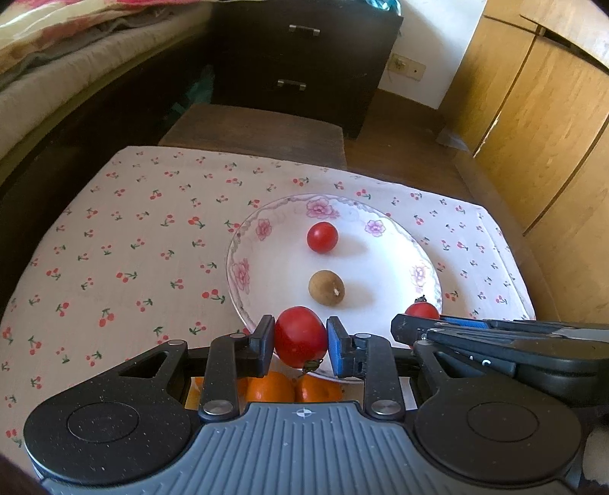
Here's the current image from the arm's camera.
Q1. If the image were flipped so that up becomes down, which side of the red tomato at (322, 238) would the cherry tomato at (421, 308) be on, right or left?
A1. Right

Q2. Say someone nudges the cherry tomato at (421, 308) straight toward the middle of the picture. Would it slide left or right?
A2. Left

